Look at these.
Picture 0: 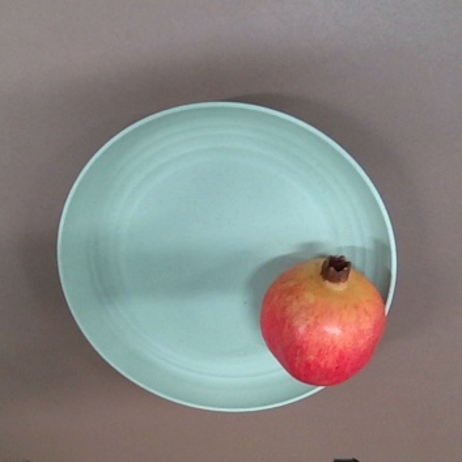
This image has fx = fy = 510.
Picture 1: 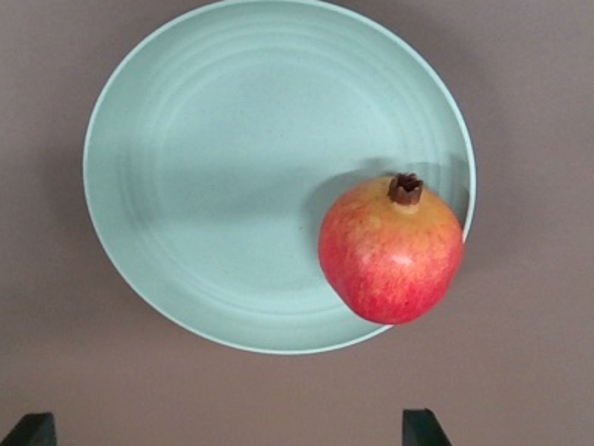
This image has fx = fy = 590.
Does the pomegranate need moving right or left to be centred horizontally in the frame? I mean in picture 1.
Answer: left
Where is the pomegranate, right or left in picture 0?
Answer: right
